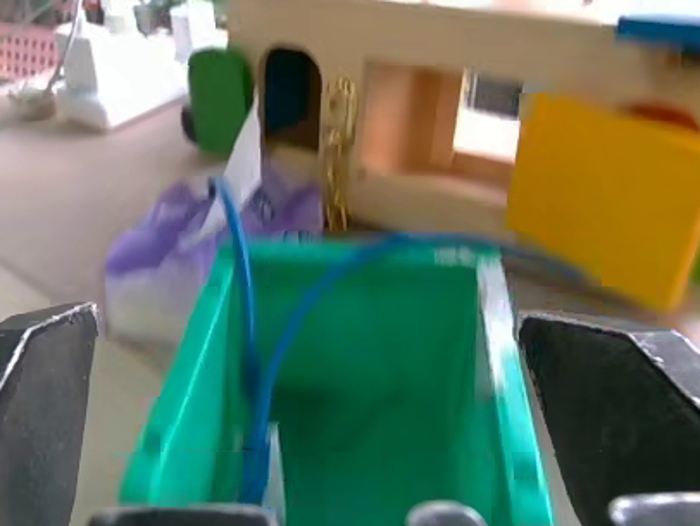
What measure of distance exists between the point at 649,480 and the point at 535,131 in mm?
293

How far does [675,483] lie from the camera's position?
0.072 m

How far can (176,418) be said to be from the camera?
17.3 centimetres

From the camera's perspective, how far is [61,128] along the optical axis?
60.4 cm

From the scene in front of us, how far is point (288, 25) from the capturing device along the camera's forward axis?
42.0 centimetres

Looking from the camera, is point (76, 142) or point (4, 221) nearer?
point (4, 221)

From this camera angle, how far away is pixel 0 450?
0.199 feet

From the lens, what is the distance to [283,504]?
0.739 feet

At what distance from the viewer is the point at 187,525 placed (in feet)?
0.167

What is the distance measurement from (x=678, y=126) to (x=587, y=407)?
0.264m

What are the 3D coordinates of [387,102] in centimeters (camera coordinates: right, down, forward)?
(2.0, -9.5, 41.9)

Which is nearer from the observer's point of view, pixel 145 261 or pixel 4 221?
pixel 145 261

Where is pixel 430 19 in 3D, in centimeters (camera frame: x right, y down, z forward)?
(3.9, -12.5, 36.9)

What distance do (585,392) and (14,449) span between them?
68mm

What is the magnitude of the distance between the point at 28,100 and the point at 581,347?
0.658 metres

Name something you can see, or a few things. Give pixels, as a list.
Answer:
- blue cable (262, 400)

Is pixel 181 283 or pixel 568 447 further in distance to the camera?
pixel 181 283

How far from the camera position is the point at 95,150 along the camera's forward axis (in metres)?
0.557
